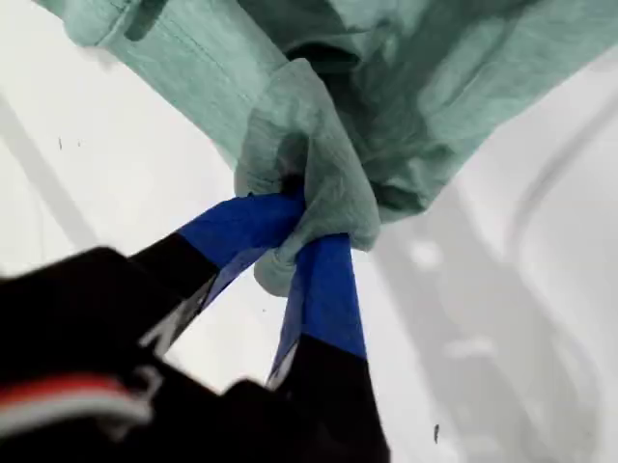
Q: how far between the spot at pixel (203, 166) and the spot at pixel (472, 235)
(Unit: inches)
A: 5.8
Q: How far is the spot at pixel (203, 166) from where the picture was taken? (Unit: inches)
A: 10.4
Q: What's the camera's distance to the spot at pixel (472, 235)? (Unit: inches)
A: 7.9
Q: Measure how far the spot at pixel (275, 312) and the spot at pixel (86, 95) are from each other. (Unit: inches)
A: 6.9
